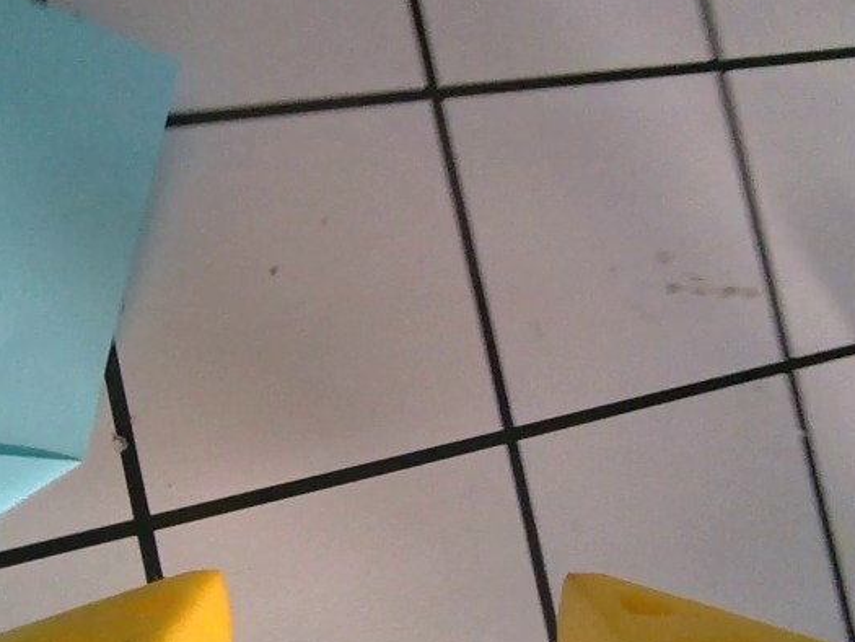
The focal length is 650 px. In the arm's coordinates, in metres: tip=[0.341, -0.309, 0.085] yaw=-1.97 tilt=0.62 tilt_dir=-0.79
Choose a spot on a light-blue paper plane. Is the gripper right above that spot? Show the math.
Light-blue paper plane: pixel (15, 119)
Going straight down, the gripper lands at: (312, 530)
Offset right in the picture: about -0.075 m
Offset up in the picture: about 0.102 m
Picture right, in the arm's axes = (cos(yaw), sin(yaw)) = (cos(-1.97), sin(-1.97)) = (-0.389, -0.921)
Picture up, in the arm's axes = (-sin(yaw), cos(yaw)) = (0.921, -0.389)
Move = offset right * picture right + offset up * picture up = -0.075 * (-0.389, -0.921) + 0.102 * (0.921, -0.389) = (0.123, 0.029) m
Target = tip + move = (0.341, -0.309) + (0.123, 0.029) = (0.464, -0.280) m
Length of the move = sqrt(0.123^2 + 0.029^2) = 0.126 m
Lined up (within 0.02 m)? 0.126 >= 0.02, so no
